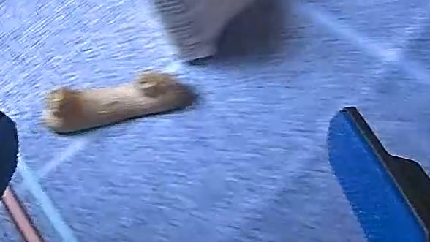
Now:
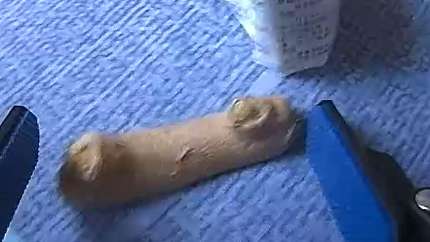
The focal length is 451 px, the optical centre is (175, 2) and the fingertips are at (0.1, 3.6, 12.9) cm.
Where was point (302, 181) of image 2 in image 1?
[180, 126]
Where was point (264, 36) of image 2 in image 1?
[164, 35]
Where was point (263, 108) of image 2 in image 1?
[156, 77]
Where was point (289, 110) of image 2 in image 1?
[172, 81]
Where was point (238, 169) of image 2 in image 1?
[143, 115]
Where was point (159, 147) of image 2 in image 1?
[97, 97]
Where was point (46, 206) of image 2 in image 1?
[36, 133]
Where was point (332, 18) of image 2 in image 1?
[206, 24]
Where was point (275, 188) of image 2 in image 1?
[161, 128]
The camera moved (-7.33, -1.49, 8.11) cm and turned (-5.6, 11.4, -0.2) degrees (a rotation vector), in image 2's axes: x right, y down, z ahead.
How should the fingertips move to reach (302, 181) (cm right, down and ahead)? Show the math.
Same point in image 1: (180, 126)
Lens distortion: large, but it has little effect on this depth
Corrected for the turn = (180, 126) rotated by (5.6, -11.4, 0.2) degrees = (90, 81)
Parallax in x = 90 − 302 = -212 px
Pixels from centre = 90 − 175 = -85 px
Depth = (focal length × move right − pixels from centre × move ahead) ÷ parallax = (451 × (-7.33) − (-85) × 8.11) ÷ (-212) = (-3305.83 − (-689.35)) ÷ (-212) = -2616.48 ÷ (-212) = 12.3 cm
Right of the camera ≈ 3.8 cm
Down from the camera ≈ 5.4 cm
Offset = (right, down, depth) − fingertips = (3.8, 5.4, 12.3) − (0.1, 3.6, 12.9) = (3.7, 1.8, -0.6) cm
Between the fingers? maybe
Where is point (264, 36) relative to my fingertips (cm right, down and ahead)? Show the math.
Same point in image 1: (164, 35)
Lens distortion: small
Corrected for the turn = (164, 35) rotated by (5.6, -11.4, 0.2) degrees = (73, -9)
Parallax in x = 73 − 264 = -191 px
Pixels from centre = 73 − 175 = -102 px
Depth = (focal length × move right − pixels from centre × move ahead) ÷ parallax = (451 × (-7.33) − (-102) × 8.11) ÷ (-191) = (-3305.83 − (-827.22)) ÷ (-191) = -2478.61 ÷ (-191) = 13.0 cm
Right of the camera = (x − centre x) × depth ÷ focal length = (264 − 175) × 13.0 ÷ 451 = 2.6 cm
Down from the camera = (y − centre y) × depth ÷ focal length = (36 − 2) × 13.0 ÷ 451 = 1.0 cm
Offset = (right, down, depth) − fingertips = (2.6, 1.0, 13.0) − (0.1, 3.6, 12.9) = (2.5, -2.6, 0.1) cm
Between the fingers? no
